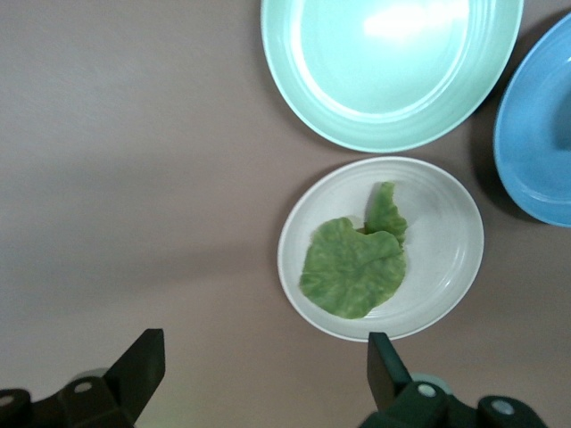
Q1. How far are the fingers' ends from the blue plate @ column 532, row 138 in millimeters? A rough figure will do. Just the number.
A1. 305

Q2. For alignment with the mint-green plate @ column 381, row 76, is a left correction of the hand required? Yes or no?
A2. no

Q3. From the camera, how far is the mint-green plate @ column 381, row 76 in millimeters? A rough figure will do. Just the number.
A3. 291

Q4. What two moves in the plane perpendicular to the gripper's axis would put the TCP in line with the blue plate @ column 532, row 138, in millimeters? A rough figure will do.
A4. right 231; up 121

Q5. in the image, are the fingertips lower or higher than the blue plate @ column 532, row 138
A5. lower

